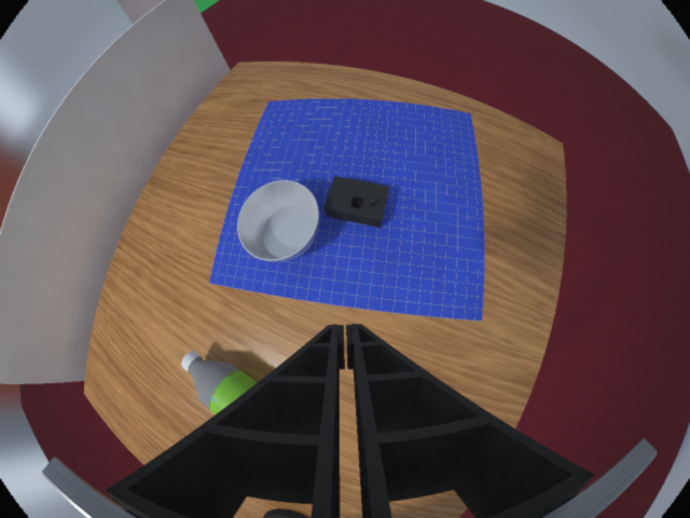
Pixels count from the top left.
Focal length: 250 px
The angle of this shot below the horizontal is 75 deg.
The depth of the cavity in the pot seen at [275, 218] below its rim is 49 mm.
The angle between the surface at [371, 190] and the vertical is 90 deg.
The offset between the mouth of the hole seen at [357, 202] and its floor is 14 mm.
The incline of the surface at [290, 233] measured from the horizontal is 0 deg.
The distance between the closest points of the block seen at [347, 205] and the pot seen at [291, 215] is 10 mm.
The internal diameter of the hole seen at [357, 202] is 17 mm.
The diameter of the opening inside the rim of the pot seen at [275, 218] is 101 mm.
